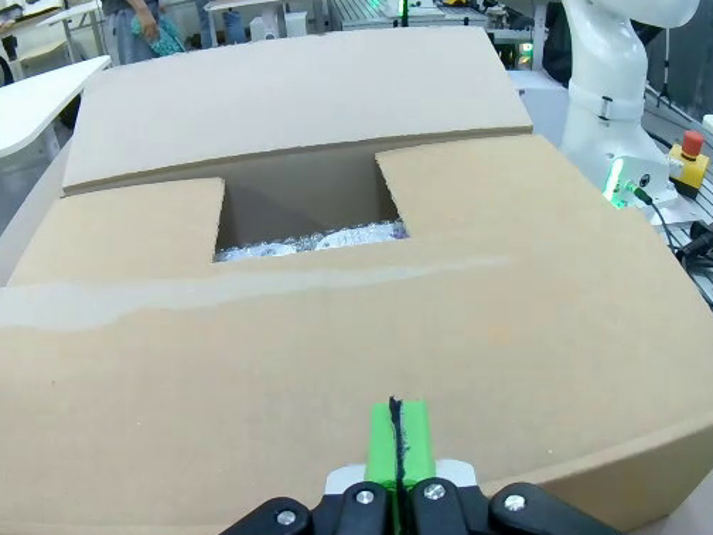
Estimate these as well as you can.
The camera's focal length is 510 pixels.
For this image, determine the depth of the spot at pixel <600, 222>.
approximately 24.5 cm
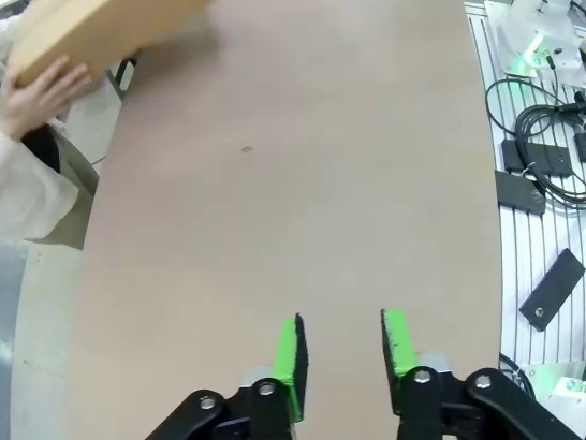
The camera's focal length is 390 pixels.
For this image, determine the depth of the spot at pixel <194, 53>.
approximately 62.9 cm
